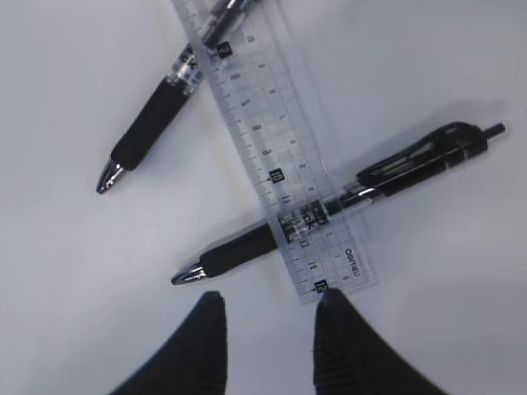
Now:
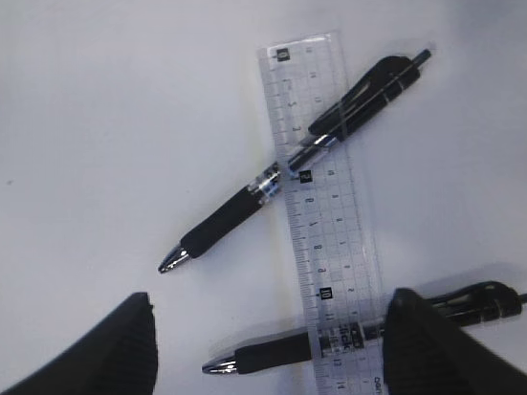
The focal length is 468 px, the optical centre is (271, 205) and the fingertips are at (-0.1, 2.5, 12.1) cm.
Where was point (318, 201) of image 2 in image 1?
[245, 76]
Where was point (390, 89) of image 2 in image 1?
out of view
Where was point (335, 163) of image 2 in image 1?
[253, 26]
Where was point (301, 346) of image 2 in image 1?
[265, 237]
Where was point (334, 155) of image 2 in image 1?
[251, 17]
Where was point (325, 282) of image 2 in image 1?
[273, 164]
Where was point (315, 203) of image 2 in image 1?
[242, 78]
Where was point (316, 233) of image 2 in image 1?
[251, 113]
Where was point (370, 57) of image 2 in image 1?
out of view
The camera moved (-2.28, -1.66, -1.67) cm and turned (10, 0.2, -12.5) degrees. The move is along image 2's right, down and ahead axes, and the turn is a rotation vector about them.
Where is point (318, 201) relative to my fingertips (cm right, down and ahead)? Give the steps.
Same point in image 1: (245, 76)
Lens distortion: small
Corrected for the turn = (245, 76) rotated by (-10, -0.2, 12.5) degrees = (263, 157)
Disparity in x = 263 − 318 = -55 px
Pixels from centre = 263 − 271 = -8 px
Depth = (focal length × move right − pixels from centre × move ahead) ÷ disparity = (468 × (-2.28) − (-8) × (-1.67)) ÷ (-55) = (-1067.04 − 13.36) ÷ (-55) = -1080.4 ÷ (-55) = 19.6 cm
Right of the camera = (x − centre x) × depth ÷ focal length = (318 − 271) × 19.6 ÷ 468 = 2.0 cm
Down from the camera = (y − centre y) × depth ÷ focal length = (201 − 205) × 19.6 ÷ 468 = -0.2 cm
Offset = (right, down, depth) − fingertips = (2.0, -0.2, 19.6) − (-0.1, 2.5, 12.1) = (2.1, -2.7, 7.5) cm
Is that point where the fingertips would close? no
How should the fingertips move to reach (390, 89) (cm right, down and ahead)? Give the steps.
Same point in image 1: out of view, so can't triangulate
Depth by eye ≈ 19.5 cm
Right of the camera = (x − centre x) × depth ÷ focal length = (390 − 271) × 19.5 ÷ 468 = 5.0 cm
Down from the camera = (y − centre y) × depth ÷ focal length = (89 − 205) × 19.5 ÷ 468 = -4.8 cm
Offset = (right, down, depth) − fingertips = (5.0, -4.8, 19.5) − (-0.1, 2.5, 12.1) = (5.1, -7.3, 7.4) cm
Is that point where the fingertips would close? no
